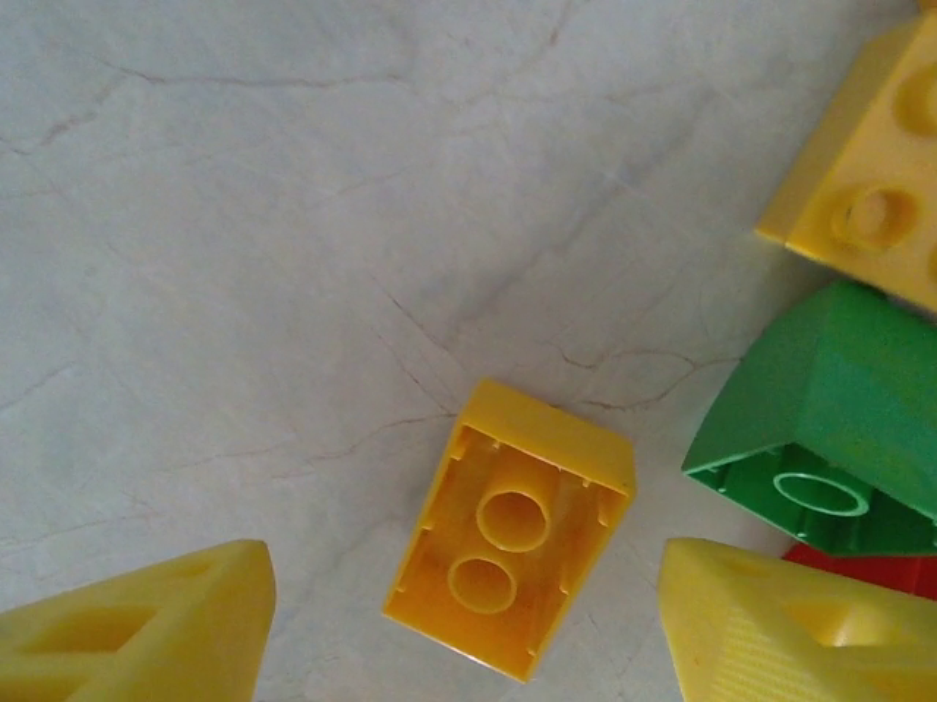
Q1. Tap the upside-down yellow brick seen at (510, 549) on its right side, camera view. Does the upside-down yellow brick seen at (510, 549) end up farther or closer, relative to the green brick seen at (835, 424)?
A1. Farther

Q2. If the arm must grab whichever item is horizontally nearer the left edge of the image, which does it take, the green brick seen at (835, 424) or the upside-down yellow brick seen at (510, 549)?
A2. The upside-down yellow brick

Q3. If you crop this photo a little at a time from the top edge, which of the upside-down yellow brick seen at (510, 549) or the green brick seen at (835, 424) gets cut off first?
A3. The green brick

